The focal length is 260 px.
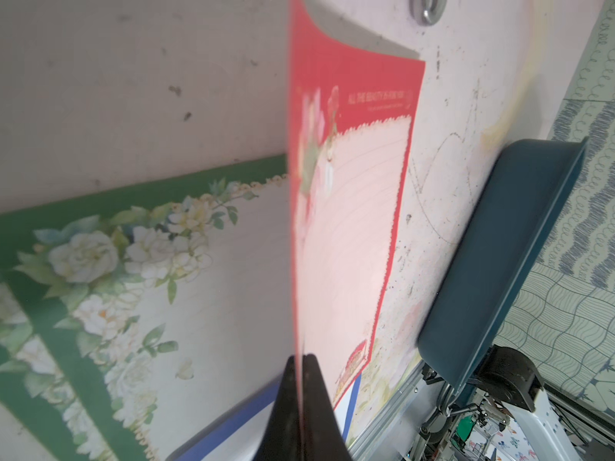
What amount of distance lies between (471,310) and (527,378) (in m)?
0.258

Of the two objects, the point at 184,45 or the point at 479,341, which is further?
the point at 479,341

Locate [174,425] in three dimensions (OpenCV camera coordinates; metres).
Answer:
(-0.066, 0.090, 0.128)

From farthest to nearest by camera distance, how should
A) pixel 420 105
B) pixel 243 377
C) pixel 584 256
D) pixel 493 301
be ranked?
1. pixel 584 256
2. pixel 493 301
3. pixel 420 105
4. pixel 243 377

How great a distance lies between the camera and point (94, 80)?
65mm

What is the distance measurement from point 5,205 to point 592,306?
36.96 inches

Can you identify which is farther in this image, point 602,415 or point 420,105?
point 602,415

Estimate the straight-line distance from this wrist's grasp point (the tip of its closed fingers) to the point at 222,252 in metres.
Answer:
0.054

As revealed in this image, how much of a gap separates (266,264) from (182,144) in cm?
6.5

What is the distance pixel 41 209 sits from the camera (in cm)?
6.7

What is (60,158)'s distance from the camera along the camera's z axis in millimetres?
67

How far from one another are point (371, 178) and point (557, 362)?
0.904 meters

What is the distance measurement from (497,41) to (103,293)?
0.310 meters

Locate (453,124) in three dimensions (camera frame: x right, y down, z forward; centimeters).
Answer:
(12.2, -8.3, 21.7)

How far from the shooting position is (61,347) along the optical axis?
0.083 metres

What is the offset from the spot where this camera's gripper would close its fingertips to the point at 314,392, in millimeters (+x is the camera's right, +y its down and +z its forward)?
(4, -4, -20)

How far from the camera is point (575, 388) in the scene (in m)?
0.695

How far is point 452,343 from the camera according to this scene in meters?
0.356

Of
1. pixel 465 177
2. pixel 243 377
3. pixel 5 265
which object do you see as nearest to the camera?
pixel 5 265

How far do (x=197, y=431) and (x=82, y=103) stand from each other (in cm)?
15.3

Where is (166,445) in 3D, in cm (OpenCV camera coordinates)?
(-7.0, 10.0, 13.0)

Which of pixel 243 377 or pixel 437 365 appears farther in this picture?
pixel 437 365

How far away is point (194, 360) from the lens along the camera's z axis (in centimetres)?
12.2

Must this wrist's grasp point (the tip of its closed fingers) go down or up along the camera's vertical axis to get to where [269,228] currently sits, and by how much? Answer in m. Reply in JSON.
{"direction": "up", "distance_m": 0.049}

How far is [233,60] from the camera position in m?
0.086

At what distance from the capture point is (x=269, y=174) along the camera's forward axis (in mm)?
111

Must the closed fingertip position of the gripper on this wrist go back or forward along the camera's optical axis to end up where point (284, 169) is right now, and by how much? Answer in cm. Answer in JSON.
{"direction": "forward", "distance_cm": 1.8}
